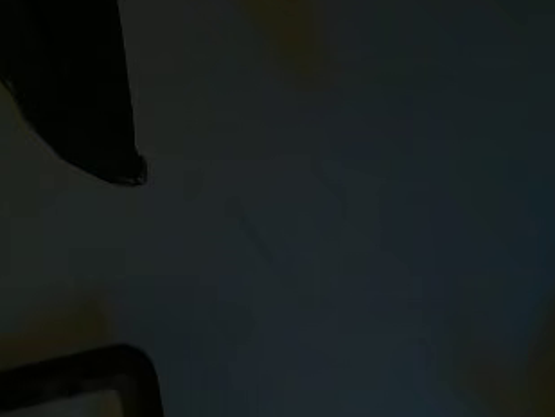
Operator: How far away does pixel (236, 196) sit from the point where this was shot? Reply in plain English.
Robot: The distance from the camera to pixel (236, 196) is 18.2 centimetres.
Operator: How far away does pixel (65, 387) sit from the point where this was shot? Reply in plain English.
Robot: The distance from the camera to pixel (65, 387) is 15.7 centimetres.
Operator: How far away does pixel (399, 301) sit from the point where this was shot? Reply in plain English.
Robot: The distance from the camera to pixel (399, 301) is 18.3 centimetres.
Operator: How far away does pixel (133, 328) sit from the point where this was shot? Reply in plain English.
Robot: The distance from the camera to pixel (133, 328) is 16.4 centimetres.
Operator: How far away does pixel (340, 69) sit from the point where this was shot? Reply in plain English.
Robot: The distance from the camera to pixel (340, 69) is 20.2 centimetres.
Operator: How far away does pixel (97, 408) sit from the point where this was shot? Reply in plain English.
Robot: The distance from the camera to pixel (97, 408) is 15.7 centimetres.
